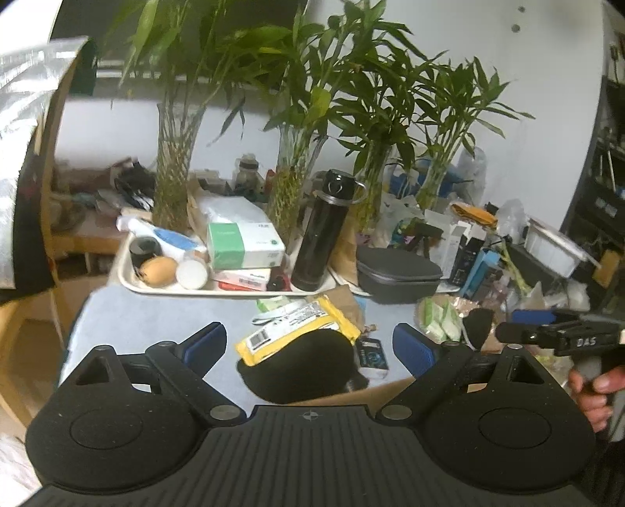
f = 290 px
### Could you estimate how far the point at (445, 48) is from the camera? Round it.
approx. 41 inches

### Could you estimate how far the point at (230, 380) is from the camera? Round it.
approx. 14 inches

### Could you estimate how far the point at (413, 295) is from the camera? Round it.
approx. 24 inches

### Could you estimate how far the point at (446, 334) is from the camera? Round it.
approx. 21 inches

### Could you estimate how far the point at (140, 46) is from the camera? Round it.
approx. 12 inches

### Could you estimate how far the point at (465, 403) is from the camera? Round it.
approx. 2 inches

